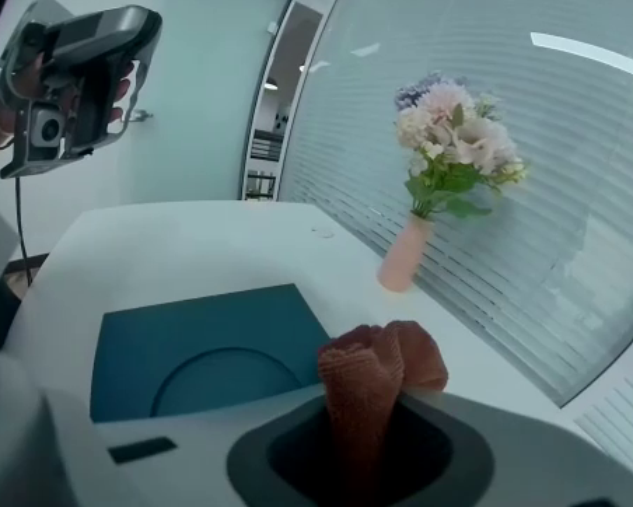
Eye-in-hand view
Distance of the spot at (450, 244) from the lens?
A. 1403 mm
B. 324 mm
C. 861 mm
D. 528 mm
B
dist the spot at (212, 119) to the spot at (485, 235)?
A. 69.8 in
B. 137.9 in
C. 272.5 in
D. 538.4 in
A
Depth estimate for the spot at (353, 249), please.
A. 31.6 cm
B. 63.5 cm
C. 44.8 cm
C
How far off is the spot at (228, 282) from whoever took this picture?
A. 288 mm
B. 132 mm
A
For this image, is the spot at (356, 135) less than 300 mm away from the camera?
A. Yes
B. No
B
